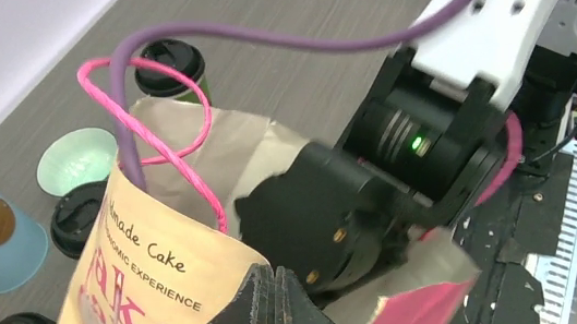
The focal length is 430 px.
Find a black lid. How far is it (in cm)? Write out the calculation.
Position in the image: (76, 211)
Edges: (59, 250), (89, 183)
Span in pixels = √((89 − 59)² + (250 − 183)²) = 73 px
True span ≈ 7.4 cm
Depth = focal length × true span / span in pixels = 430 × 7.4 / 73 = 43.6 cm
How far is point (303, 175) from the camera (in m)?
0.190
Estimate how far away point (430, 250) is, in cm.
24.8
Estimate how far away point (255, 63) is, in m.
0.676
